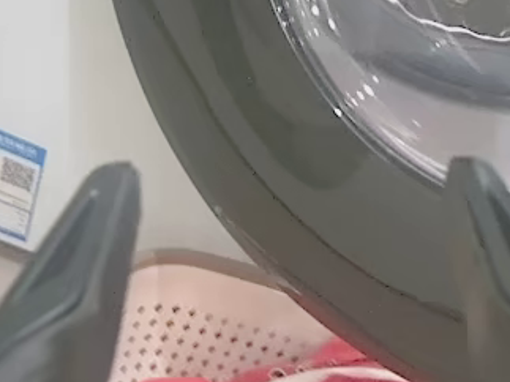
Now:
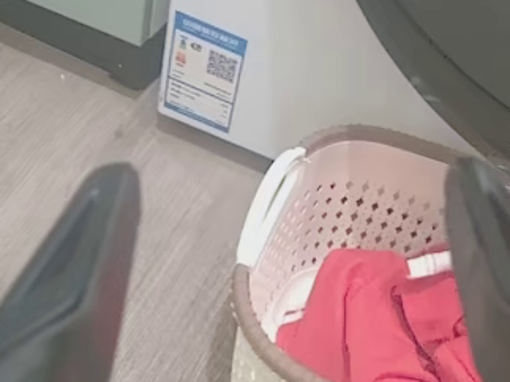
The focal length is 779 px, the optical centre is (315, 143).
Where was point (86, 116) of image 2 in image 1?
out of view
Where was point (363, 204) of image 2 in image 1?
[174, 325]
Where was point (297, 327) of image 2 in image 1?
out of view
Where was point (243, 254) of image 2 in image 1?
out of view
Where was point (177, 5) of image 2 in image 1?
out of view
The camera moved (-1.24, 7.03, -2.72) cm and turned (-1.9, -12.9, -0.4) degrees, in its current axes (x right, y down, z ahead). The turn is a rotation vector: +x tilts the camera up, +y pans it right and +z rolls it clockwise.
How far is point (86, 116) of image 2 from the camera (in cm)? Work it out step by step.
In image 1: out of view, so can't triangulate
Depth by eye ≈ 77.0 cm
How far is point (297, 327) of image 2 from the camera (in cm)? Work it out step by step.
In image 1: out of view, so can't triangulate
Depth by eye ≈ 58.9 cm
